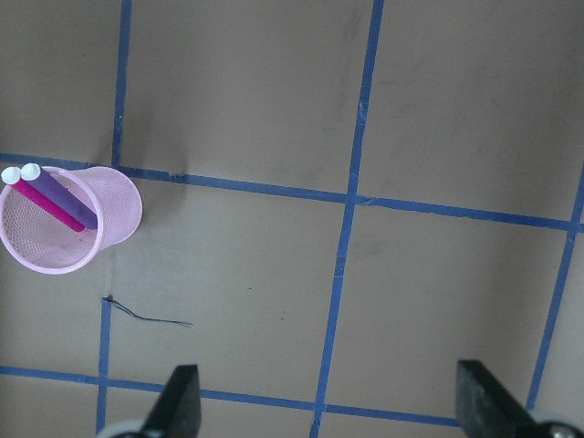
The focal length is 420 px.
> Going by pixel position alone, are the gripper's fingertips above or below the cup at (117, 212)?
Below
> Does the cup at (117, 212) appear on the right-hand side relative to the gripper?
No
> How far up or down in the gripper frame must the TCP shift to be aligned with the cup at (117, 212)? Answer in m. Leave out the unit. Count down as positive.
-0.038
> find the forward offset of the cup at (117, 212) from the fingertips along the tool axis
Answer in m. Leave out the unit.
0.235
